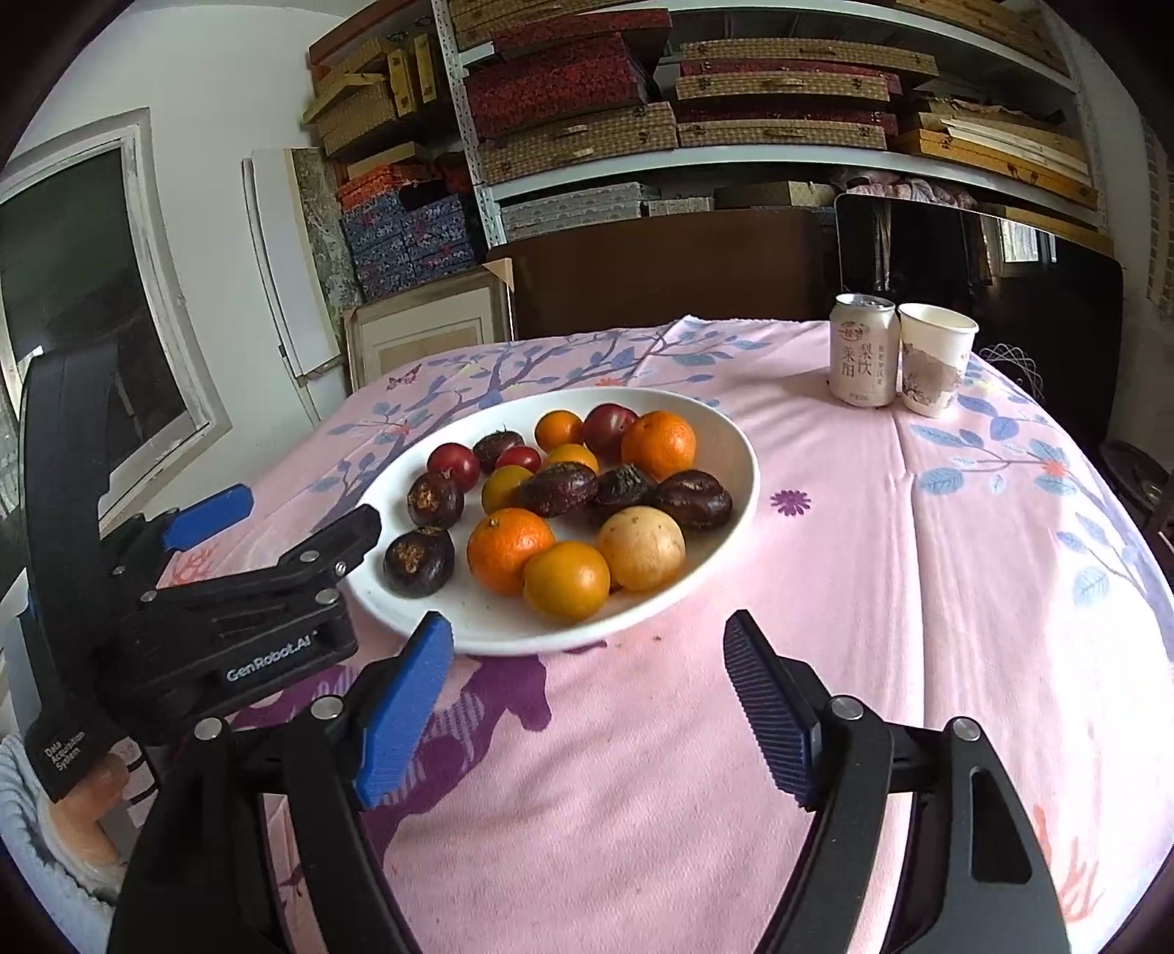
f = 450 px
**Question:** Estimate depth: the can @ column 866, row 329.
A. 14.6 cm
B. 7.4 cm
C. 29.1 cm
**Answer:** C

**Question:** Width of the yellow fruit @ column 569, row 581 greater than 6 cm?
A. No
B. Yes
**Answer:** A

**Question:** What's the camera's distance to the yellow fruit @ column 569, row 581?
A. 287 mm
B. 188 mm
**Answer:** B

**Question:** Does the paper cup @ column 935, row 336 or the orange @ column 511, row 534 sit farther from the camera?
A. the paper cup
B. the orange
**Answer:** A

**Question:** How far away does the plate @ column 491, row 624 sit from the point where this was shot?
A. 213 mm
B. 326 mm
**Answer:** A

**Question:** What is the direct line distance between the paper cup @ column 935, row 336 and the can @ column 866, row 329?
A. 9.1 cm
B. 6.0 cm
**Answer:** B

